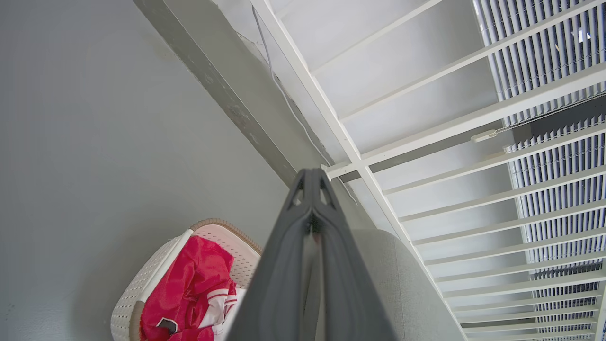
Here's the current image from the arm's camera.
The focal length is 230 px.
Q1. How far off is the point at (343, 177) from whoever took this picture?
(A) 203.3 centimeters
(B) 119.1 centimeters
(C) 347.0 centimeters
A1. (B) 119.1 centimeters

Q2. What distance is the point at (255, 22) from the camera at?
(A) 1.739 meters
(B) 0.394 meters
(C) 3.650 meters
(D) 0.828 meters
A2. (D) 0.828 meters

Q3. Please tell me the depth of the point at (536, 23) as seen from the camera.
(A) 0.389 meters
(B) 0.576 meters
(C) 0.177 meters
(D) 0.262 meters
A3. (B) 0.576 meters

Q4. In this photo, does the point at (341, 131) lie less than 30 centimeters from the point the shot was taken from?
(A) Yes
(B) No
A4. (B) No

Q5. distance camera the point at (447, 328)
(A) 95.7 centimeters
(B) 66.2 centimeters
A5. (B) 66.2 centimeters

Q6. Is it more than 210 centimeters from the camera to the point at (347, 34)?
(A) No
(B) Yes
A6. (A) No

